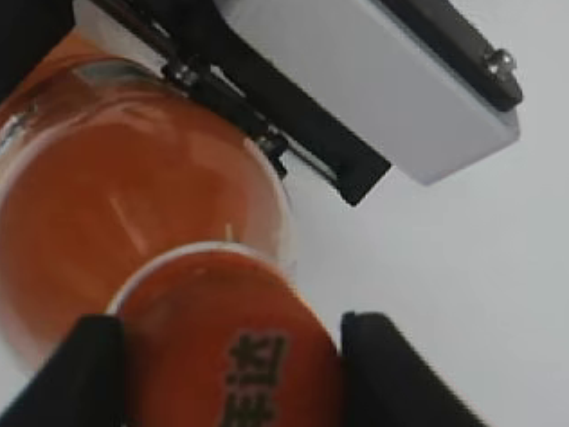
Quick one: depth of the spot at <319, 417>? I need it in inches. Looks like 4.4 inches.
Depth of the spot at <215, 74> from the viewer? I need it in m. 0.222 metres.
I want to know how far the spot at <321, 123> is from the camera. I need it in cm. I'd say 24.8 centimetres.
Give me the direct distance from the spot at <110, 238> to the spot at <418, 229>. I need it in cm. I get 27.2 centimetres.
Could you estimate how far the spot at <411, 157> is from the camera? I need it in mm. Approximately 173 millimetres.
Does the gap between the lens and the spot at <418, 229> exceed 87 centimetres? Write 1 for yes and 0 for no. 0
